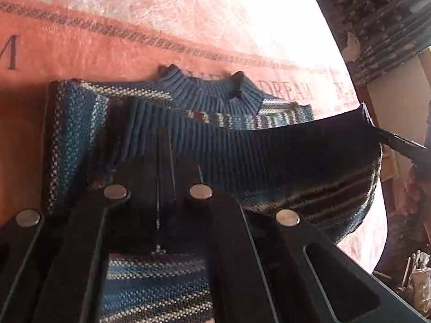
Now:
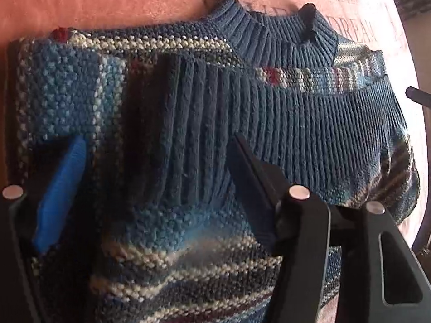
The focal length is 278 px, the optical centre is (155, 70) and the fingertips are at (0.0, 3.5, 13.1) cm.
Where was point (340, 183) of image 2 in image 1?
[252, 190]
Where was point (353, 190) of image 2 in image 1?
[271, 199]
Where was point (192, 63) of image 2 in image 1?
[144, 102]
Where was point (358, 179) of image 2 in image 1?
[276, 191]
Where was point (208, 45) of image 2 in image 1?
[156, 95]
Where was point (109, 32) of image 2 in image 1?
[100, 83]
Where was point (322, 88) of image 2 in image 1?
[240, 127]
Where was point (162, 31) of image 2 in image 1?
[129, 85]
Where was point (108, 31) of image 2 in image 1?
[100, 82]
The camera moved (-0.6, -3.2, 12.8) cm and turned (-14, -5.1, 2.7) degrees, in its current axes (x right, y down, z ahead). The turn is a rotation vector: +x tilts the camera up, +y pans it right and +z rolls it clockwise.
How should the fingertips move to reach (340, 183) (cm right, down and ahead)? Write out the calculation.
In image 1: (252, 190)
Lens distortion: too large to triangulate
Depth by eye ≈ 18.5 cm
Right of the camera ≈ 15.8 cm
Down from the camera ≈ 9.7 cm
From the fingertips = (right, down, depth) - fingertips = (15.8, 9.7, 18.5) - (0.0, 3.5, 13.1) = (15.8, 6.2, 5.4) cm
Between the fingers? no
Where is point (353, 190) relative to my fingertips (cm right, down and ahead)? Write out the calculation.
In image 1: (271, 199)
Lens distortion: too large to triangulate
Depth by eye ≈ 19.3 cm
Right of the camera ≈ 18.5 cm
Down from the camera ≈ 11.3 cm
From the fingertips = (right, down, depth) - fingertips = (18.5, 11.3, 19.3) - (0.0, 3.5, 13.1) = (18.5, 7.8, 6.2) cm
Between the fingers? no
